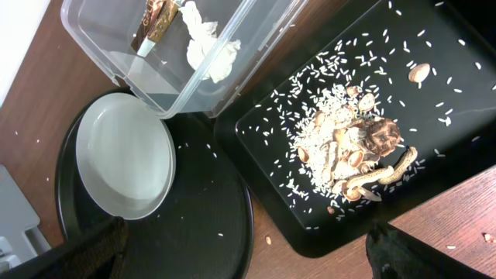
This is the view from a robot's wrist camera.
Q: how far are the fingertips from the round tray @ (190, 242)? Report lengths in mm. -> roughly 297 mm
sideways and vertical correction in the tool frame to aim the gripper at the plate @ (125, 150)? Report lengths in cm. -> 18.6 cm left, 10.5 cm down
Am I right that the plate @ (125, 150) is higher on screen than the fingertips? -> yes
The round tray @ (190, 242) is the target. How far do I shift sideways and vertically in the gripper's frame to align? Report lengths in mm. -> 81 mm left, 213 mm down
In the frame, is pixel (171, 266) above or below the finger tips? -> below
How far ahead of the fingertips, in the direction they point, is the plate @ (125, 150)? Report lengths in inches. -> roughly 10.6 in
